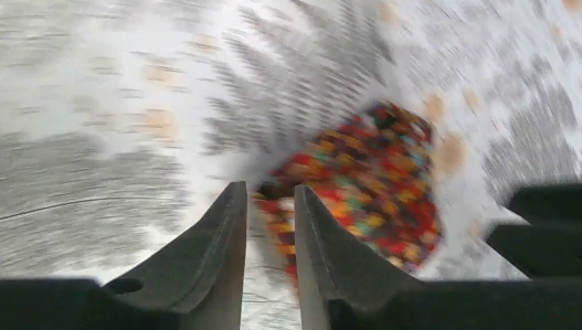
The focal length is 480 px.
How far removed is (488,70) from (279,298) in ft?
0.835

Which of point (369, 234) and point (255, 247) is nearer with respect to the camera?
point (369, 234)

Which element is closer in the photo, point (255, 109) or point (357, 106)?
point (255, 109)

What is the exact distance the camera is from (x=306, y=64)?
0.296m

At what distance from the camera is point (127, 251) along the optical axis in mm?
242

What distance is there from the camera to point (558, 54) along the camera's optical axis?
44.8 cm

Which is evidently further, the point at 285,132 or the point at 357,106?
the point at 357,106

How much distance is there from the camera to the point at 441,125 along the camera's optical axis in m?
0.363

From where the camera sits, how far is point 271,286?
0.943ft

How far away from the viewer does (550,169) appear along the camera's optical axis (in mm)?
442

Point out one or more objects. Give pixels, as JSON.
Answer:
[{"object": "tie", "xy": [367, 190]}]

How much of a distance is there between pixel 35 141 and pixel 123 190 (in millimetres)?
47

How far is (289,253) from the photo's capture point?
26.7 cm

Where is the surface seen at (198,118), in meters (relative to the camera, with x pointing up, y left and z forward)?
(0.026, 0.051, 0.260)

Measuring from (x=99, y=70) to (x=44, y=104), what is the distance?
0.031m

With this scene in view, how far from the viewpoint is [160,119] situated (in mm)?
248

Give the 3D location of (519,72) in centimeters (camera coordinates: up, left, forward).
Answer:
(8.2, -20.1, 41.6)

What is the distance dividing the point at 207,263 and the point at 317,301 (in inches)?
0.83
